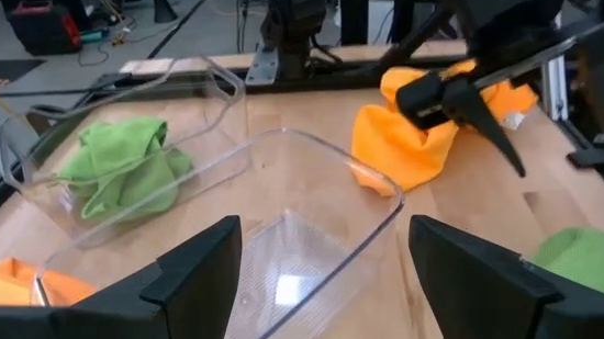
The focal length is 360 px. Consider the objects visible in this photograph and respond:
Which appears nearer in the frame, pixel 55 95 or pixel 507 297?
pixel 507 297

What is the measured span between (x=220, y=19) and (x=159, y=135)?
368.5 centimetres

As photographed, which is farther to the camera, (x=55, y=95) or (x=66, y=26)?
(x=66, y=26)

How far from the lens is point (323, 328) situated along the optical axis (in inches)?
12.02

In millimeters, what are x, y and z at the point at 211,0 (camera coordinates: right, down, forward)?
(-1106, -2057, 4315)

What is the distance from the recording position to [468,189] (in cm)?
40.6

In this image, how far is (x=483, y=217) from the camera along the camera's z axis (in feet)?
1.228

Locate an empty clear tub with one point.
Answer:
[301, 250]

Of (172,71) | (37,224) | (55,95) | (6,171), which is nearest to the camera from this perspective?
(6,171)

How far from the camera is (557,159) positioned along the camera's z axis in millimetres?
432

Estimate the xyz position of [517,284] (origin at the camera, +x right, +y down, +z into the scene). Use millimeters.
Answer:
(39, 21, 64)

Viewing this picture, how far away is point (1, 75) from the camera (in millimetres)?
3133

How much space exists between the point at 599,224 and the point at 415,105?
0.764 ft

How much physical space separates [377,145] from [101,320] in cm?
40.5

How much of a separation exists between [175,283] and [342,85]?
1.847 ft

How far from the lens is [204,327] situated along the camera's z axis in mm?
76

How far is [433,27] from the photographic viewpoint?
0.529m

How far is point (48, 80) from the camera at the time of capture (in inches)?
116.13
